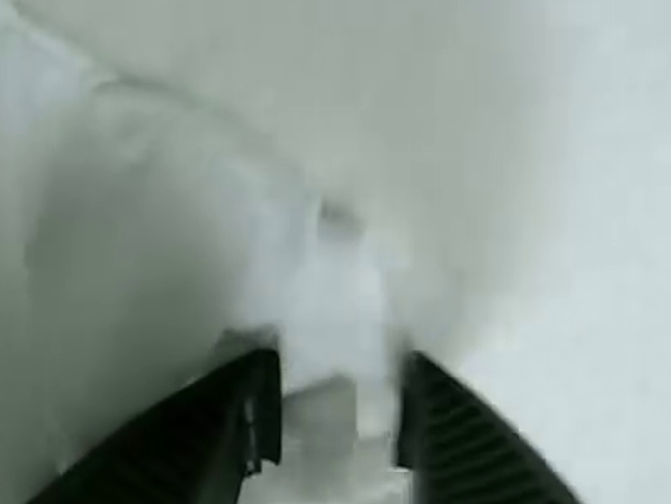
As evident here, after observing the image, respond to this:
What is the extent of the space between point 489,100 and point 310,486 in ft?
0.24

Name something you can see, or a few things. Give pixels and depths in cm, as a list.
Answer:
- white fabric (152,202): 11.9 cm

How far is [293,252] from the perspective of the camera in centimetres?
12.3

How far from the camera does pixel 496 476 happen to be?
100 mm

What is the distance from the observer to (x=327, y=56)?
11.2 cm

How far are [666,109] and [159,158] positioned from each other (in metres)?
0.07

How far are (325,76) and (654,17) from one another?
0.153ft

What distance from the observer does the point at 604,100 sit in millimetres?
114

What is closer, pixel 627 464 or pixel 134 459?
pixel 134 459

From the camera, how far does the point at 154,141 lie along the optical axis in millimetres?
116

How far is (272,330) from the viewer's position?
0.13 metres

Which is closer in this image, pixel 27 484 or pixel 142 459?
pixel 142 459

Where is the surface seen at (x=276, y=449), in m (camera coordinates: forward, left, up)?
(0.130, 0.010, -0.033)

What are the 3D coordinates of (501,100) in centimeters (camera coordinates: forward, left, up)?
(11.4, -2.4, 2.2)

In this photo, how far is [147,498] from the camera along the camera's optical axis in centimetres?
9.6

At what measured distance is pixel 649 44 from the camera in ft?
0.37

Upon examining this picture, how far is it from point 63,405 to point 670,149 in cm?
10.8
